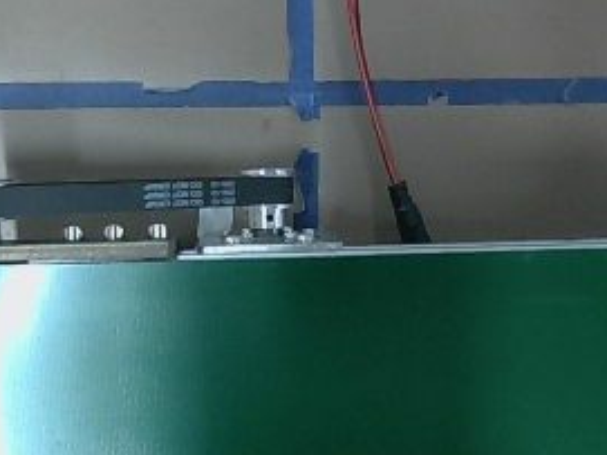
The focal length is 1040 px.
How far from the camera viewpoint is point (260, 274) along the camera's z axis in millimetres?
343

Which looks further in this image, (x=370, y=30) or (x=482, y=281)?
(x=370, y=30)

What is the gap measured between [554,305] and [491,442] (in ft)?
0.168

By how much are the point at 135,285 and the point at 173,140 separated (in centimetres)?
8.8

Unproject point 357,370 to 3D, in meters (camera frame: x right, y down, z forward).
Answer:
(0.018, 0.048, 0.348)

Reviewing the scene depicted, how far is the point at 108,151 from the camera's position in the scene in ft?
1.344

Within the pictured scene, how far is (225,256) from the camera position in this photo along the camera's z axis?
0.344m

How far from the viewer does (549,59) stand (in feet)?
1.368

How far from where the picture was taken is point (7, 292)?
339 mm

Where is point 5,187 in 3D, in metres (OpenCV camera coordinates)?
(-0.099, -0.013, 0.342)

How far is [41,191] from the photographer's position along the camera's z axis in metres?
0.346

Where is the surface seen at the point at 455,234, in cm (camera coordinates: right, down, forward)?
(6.1, 0.3, 42.1)

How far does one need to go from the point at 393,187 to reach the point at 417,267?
0.241 ft

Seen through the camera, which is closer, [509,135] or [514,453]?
[514,453]

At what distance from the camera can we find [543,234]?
1.389ft

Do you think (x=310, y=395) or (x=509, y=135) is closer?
(x=310, y=395)

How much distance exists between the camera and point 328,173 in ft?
1.363

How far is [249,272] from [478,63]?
138 millimetres

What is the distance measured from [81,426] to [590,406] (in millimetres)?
173

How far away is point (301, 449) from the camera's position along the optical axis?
34.9 centimetres
